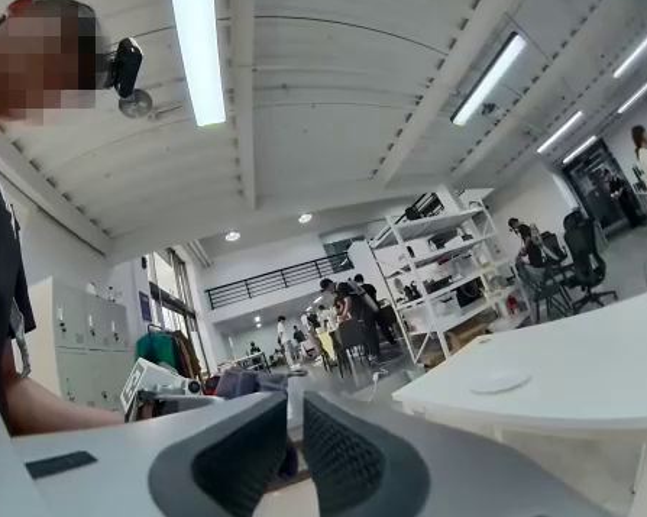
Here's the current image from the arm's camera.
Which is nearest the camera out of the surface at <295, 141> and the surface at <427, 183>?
The surface at <295, 141>.

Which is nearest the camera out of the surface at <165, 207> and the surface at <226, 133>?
The surface at <226, 133>.

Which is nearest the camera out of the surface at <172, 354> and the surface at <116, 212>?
The surface at <116, 212>.

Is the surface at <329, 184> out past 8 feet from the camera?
Yep.

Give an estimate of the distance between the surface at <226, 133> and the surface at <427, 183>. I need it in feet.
11.2 feet.

